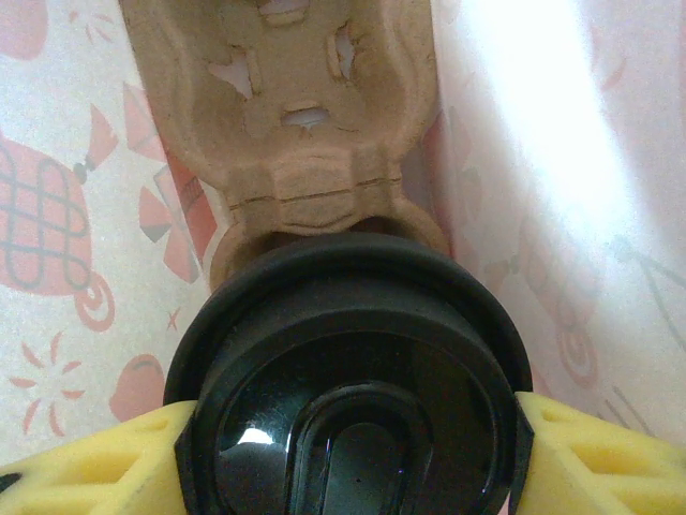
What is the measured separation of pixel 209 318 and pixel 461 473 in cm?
6.2

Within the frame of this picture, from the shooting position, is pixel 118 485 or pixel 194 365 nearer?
pixel 118 485

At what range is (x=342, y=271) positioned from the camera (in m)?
0.089

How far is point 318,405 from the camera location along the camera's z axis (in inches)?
3.09

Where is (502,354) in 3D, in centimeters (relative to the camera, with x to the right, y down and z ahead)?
(3.6, 2.2, 9.6)

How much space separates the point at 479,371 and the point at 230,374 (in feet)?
0.152

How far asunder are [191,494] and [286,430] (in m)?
0.025

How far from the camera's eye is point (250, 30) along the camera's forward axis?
17.7cm

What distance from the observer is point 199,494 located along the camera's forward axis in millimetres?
80

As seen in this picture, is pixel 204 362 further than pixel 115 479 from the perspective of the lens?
Yes

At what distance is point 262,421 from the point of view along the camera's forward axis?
0.080m

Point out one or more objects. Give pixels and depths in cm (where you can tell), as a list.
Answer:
- black lid [322, 311]: 7.5 cm
- pulp carrier [306, 119]
- takeout coffee [348, 364]: 7.9 cm

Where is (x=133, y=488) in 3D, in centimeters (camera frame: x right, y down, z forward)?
(-3.2, 3.5, 6.2)

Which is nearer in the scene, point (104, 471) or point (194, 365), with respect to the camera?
point (104, 471)

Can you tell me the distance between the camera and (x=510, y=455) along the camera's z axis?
0.288ft

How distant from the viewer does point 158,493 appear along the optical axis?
71 millimetres

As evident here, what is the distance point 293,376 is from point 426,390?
0.026 metres

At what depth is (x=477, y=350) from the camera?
0.256ft
